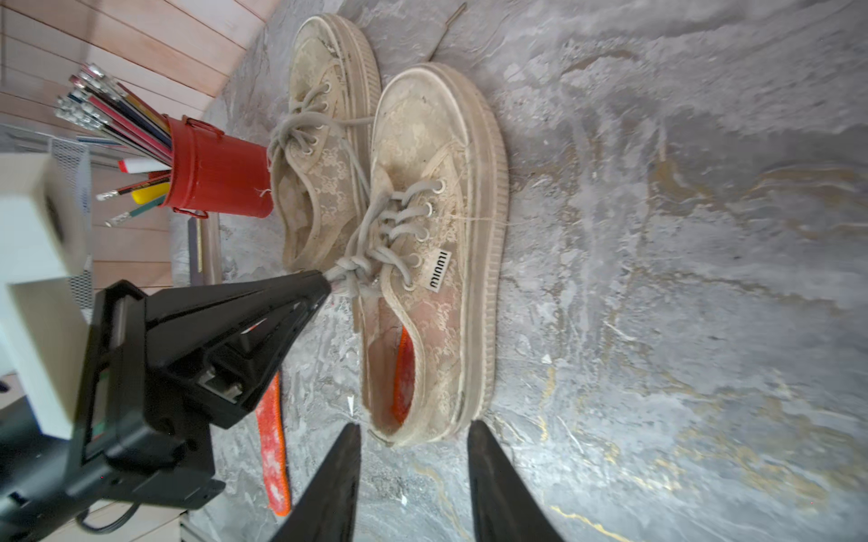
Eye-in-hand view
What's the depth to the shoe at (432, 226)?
The depth is 0.193 meters.
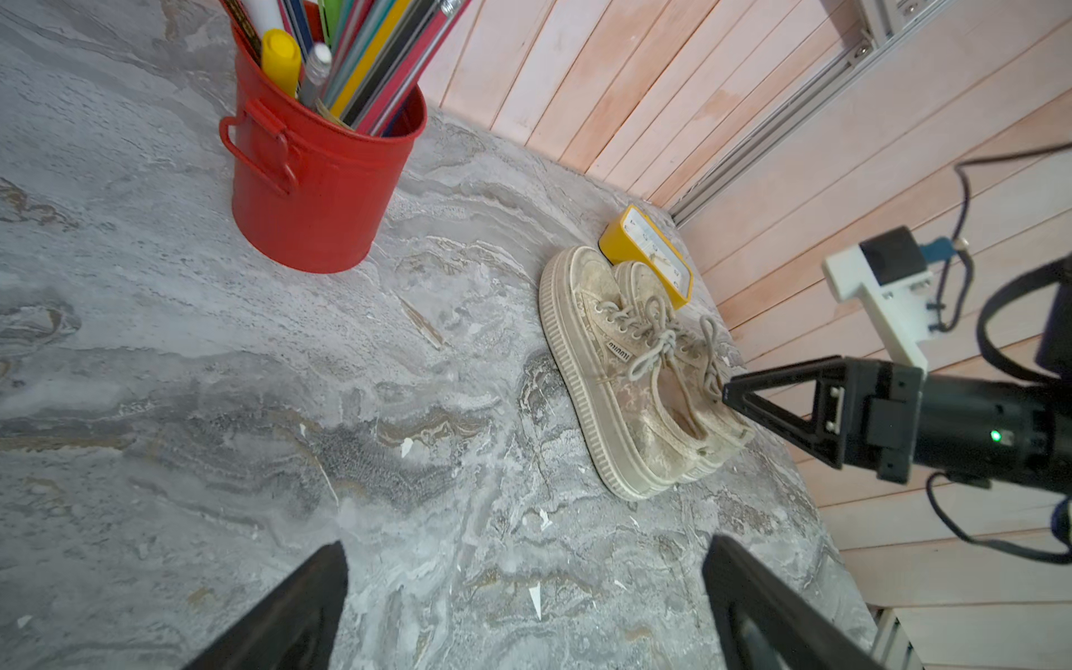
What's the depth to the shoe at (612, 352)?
The depth is 0.353 meters.
